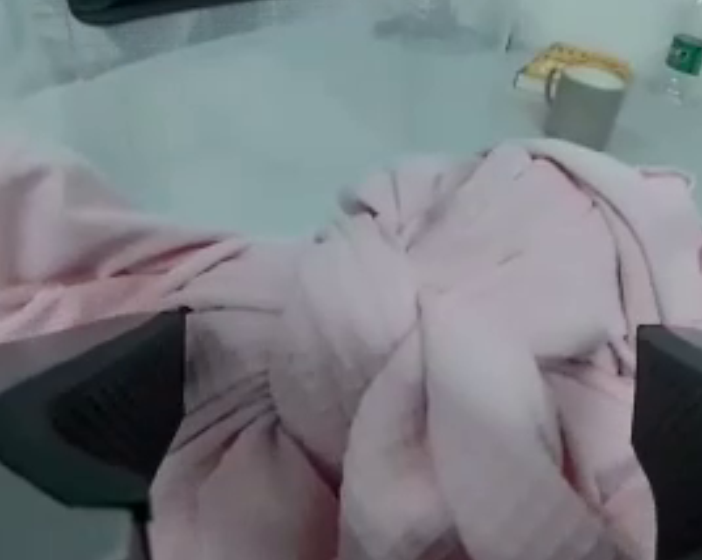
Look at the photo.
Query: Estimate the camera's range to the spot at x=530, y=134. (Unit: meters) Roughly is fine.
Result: 0.45 meters or so.
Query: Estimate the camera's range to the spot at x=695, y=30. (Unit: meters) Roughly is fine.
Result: 0.44 meters or so.
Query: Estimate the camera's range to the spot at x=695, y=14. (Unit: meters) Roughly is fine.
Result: 0.42 meters or so.
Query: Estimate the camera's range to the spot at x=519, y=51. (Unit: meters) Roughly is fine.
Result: 0.66 meters or so.
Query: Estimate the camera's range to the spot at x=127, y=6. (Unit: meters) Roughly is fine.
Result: 0.08 meters or so.
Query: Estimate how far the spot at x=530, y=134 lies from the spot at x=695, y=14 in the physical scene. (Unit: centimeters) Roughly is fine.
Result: About 44 centimeters.
